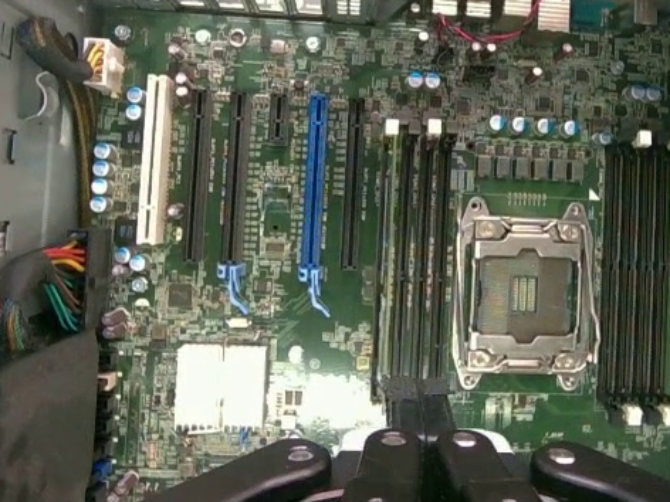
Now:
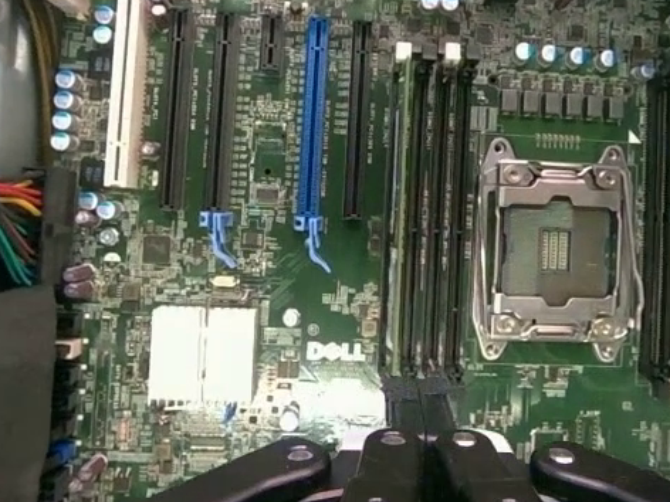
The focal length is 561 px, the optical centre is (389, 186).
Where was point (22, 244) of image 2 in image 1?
[69, 297]
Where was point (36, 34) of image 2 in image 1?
[77, 114]
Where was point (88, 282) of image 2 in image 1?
[122, 324]
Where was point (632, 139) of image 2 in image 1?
[592, 196]
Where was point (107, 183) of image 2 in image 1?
[139, 241]
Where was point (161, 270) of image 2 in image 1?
[184, 313]
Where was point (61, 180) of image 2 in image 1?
[100, 239]
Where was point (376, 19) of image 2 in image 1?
[369, 94]
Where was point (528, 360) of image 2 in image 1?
[500, 389]
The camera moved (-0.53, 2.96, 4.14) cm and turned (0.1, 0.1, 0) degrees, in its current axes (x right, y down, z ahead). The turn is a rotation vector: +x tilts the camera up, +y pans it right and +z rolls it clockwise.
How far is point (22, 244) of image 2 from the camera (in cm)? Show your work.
Same point in image 1: (69, 297)
Lens distortion: small
With the camera's turn undone = (69, 297) rotated by (-0.1, -0.1, 0) degrees = (68, 298)
Disparity in y = 298 - 244 = 54 px
Pixels from centre = 298 - 186 = 112 px
Depth = (focal length * move down - pixels from centre * move ahead) / disparity = (561 * 2.96 - 112 * 4.14) / 54 = (1660.56 - 463.68) / 54 = 1196.88 / 54 = 22.2 cm
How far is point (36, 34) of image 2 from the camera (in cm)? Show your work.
Same point in image 1: (77, 114)
Lens distortion: small
With the camera's turn undone = (77, 114) rotated by (-0.1, -0.1, 0) degrees = (76, 115)
Disparity in y = 115 - 34 = 81 px
Pixels from centre = 115 - 186 = -71 px
Depth = (focal length * move down - pixels from centre * move ahead) / disparity = (561 * 2.96 - (-71) * 4.14) / 81 = (1660.56 - (-293.94)) / 81 = 1954.5 / 81 = 24.1 cm
